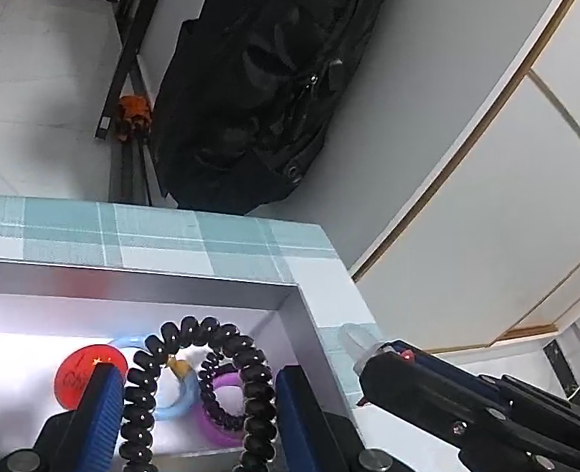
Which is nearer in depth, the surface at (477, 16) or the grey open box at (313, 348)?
grey open box at (313, 348)

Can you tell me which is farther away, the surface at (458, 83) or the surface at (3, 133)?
surface at (3, 133)

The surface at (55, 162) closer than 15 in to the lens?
No.

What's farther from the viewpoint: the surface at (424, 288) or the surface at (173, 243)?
surface at (424, 288)

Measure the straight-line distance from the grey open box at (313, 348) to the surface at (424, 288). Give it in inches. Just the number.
18.3

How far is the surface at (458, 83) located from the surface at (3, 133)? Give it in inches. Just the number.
40.3

